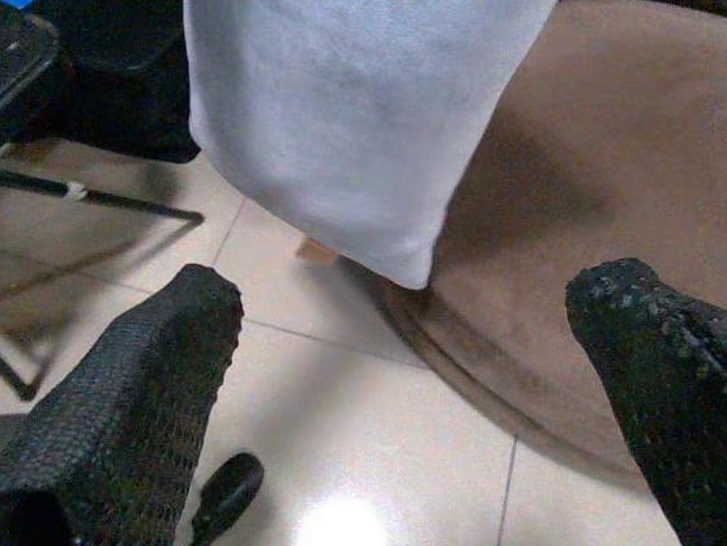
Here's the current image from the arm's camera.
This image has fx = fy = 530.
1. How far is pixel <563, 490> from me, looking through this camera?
Estimated at 29.0 inches.
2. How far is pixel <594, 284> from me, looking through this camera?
Estimated at 3.7 inches.
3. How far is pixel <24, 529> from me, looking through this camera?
Estimated at 2.1 inches.
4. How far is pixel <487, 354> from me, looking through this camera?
Estimated at 19.4 inches.
